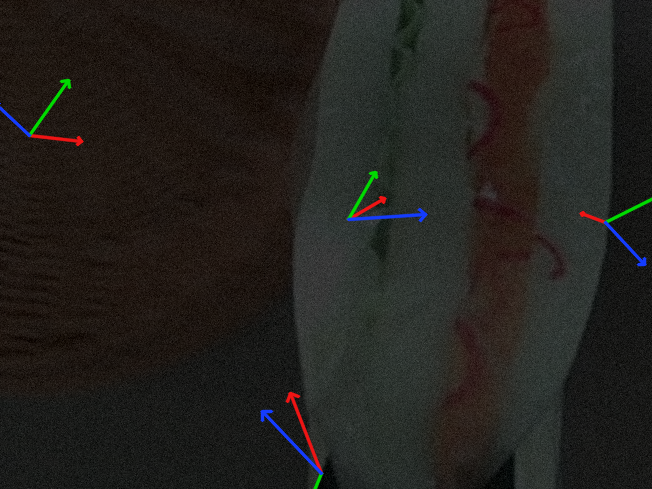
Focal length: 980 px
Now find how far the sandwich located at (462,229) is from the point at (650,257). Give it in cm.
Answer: 21.3 centimetres
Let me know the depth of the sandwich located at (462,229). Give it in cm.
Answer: 14.8 centimetres
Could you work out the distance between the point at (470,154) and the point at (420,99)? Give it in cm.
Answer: 1.4 centimetres
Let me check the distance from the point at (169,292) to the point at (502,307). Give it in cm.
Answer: 21.2 centimetres
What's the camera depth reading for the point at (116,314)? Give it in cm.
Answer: 35.0 centimetres
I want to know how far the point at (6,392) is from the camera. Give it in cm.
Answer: 35.8 centimetres
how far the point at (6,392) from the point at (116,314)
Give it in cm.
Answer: 4.5 centimetres
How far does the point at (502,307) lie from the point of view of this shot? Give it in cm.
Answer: 14.4 centimetres
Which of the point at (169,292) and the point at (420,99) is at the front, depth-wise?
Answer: the point at (420,99)
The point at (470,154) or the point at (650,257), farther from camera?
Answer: the point at (650,257)
